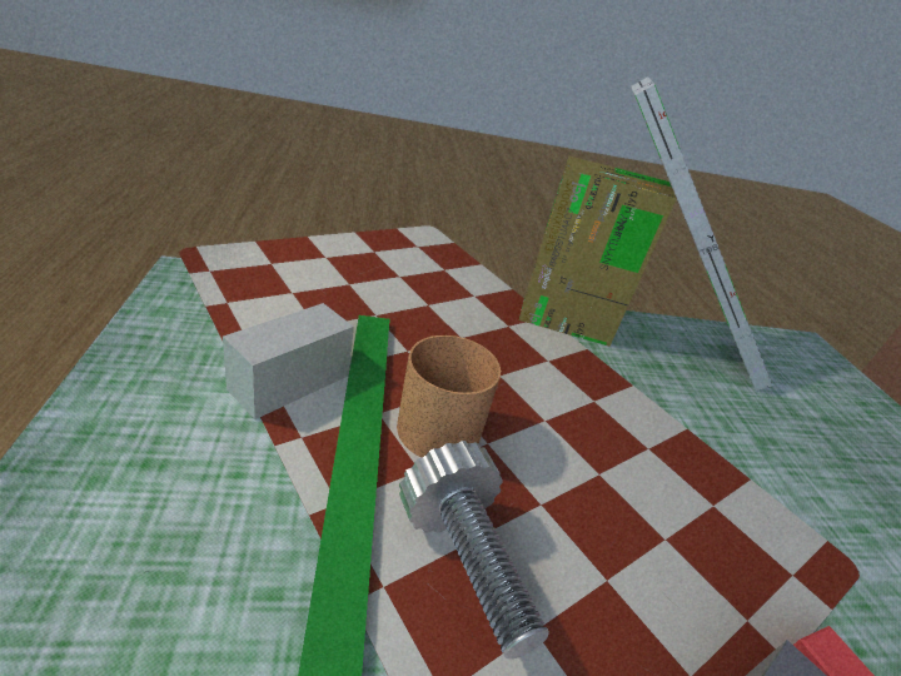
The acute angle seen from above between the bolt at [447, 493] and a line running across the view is 67°.
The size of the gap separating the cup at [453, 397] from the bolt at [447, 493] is 1 inch.
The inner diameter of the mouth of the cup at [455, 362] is 2 inches.
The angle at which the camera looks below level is 34°.
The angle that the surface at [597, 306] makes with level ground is 90°.
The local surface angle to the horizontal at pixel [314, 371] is 90°.
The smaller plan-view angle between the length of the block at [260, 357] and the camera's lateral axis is 48°.
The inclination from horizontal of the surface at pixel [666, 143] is 90°.
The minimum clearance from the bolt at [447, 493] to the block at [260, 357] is 4 inches.
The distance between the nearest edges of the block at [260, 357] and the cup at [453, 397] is 2 inches.
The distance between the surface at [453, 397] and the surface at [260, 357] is 4 inches.
